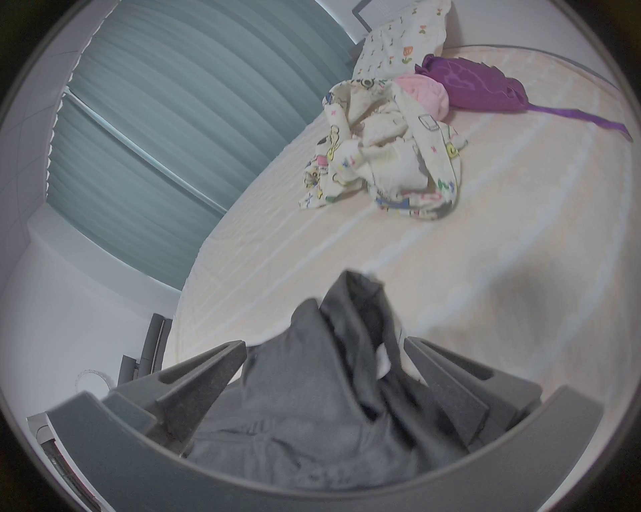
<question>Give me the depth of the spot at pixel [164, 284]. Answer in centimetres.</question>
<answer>192.2 cm</answer>
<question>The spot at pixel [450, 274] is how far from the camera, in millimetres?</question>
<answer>124 mm</answer>
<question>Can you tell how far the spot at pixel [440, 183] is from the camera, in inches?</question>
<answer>5.1 in</answer>
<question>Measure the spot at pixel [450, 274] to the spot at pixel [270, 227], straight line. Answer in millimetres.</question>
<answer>387 mm</answer>
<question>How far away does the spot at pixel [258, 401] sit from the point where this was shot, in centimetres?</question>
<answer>15.9 cm</answer>
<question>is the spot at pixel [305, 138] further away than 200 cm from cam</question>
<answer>no</answer>
